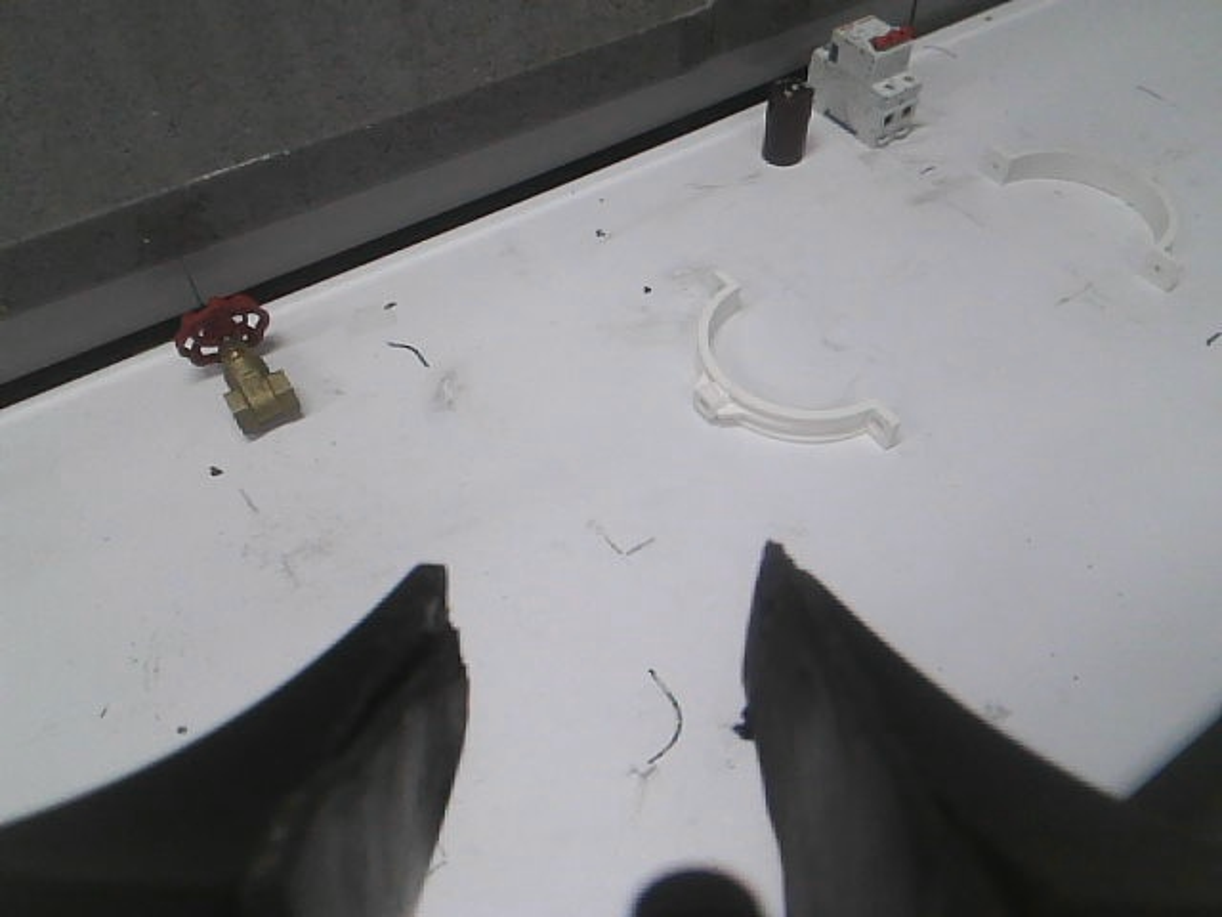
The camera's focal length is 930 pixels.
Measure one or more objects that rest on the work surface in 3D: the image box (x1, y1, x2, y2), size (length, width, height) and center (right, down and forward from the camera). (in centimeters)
white plastic curved bracket: [693, 271, 899, 449]; [14.2, 7.6, 1.7]; [8.2, -4.0, 51.5] cm
brass valve with red handle: [174, 294, 300, 436]; [6.9, 4.8, 4.7]; [-19.8, -5.0, 51.1] cm

